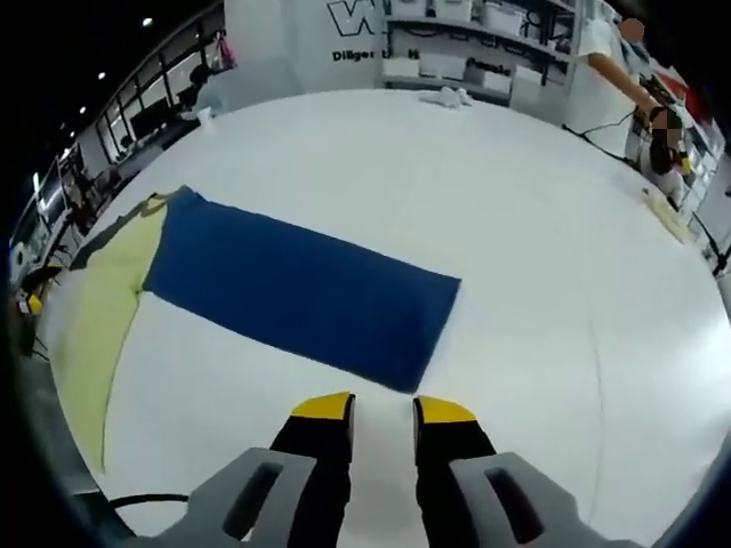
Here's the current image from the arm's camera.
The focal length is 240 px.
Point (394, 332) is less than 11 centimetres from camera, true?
No.
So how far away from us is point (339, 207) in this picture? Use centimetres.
23 centimetres.
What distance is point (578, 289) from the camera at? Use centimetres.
17 centimetres.
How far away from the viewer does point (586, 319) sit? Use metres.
0.15 metres.
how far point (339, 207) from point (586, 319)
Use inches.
10 inches.
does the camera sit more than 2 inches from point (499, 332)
Yes.
